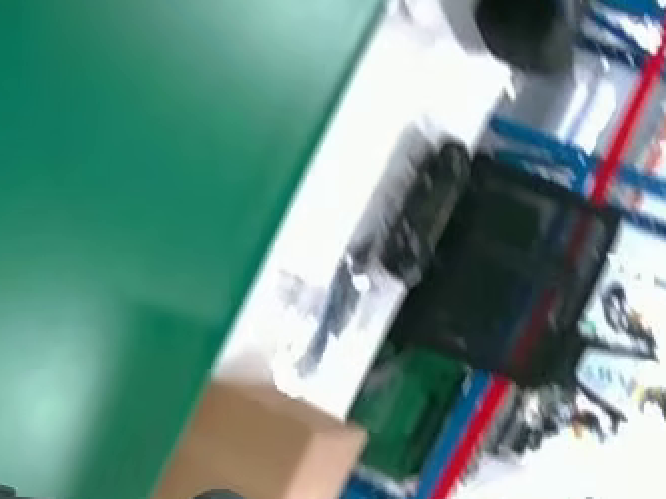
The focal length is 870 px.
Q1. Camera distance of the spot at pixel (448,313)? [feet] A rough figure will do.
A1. 6

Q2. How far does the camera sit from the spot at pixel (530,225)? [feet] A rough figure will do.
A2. 6

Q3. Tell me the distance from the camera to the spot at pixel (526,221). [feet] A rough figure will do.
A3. 6

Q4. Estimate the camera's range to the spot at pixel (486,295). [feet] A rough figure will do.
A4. 6

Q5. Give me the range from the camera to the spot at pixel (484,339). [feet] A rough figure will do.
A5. 6

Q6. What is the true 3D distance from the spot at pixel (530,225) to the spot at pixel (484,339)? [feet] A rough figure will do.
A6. 1

